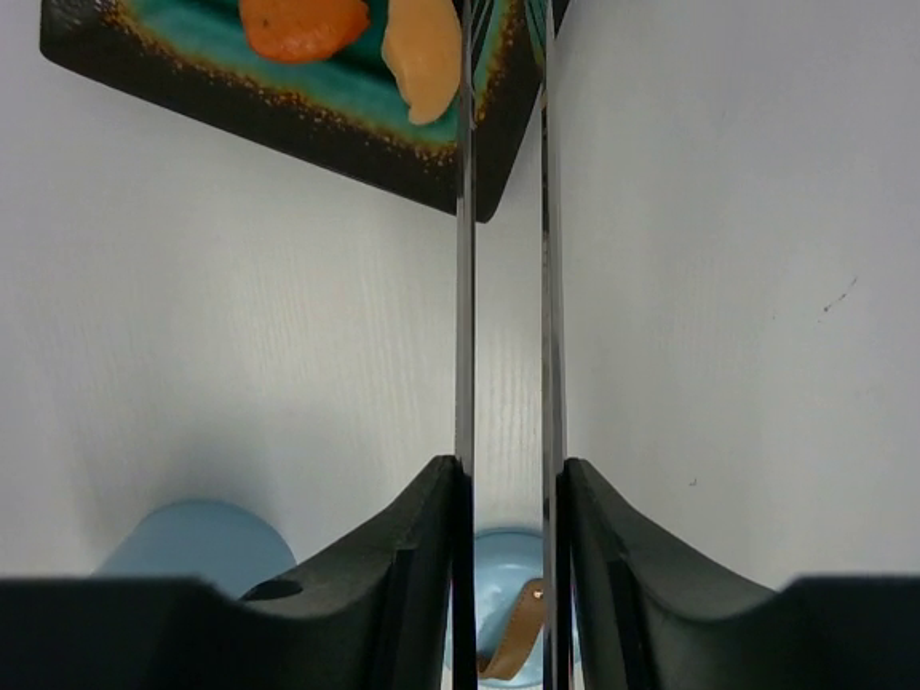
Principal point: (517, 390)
**Suppose the fingertips of the gripper sit at the origin. Along the camera axes, x right, y down, z forward, where is the food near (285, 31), in mm?**
[-93, -166, 103]

